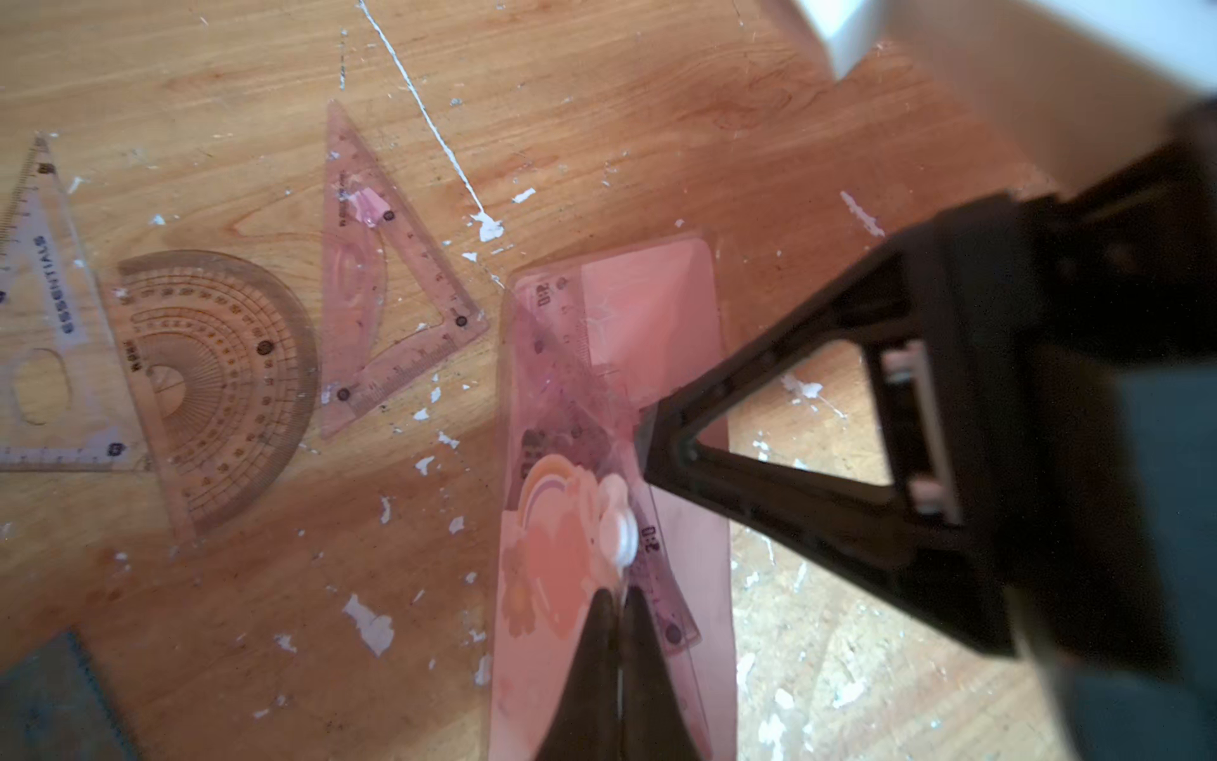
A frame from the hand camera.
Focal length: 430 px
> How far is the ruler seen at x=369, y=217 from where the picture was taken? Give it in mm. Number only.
171
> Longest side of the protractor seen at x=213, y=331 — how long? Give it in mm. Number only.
91
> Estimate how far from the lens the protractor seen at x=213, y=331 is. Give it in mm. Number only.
153
